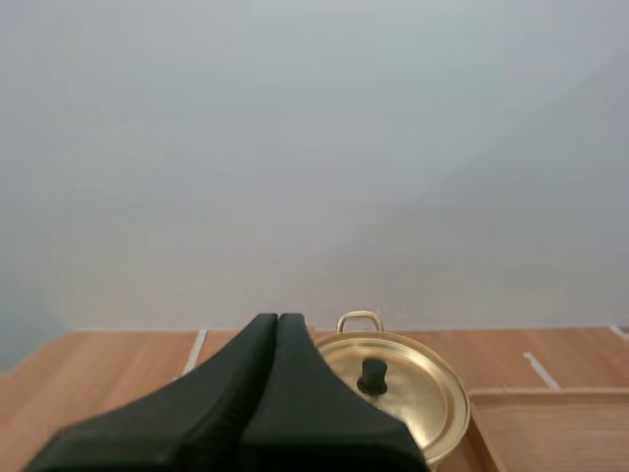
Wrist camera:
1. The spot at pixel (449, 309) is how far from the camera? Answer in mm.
563 millimetres
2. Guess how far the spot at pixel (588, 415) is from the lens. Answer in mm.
413 millimetres
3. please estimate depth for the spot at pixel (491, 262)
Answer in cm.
54.1 centimetres
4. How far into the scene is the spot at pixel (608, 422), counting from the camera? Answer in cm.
40.4 centimetres
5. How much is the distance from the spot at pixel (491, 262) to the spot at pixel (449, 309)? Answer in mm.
91 millimetres
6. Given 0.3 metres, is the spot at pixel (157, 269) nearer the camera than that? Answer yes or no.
no
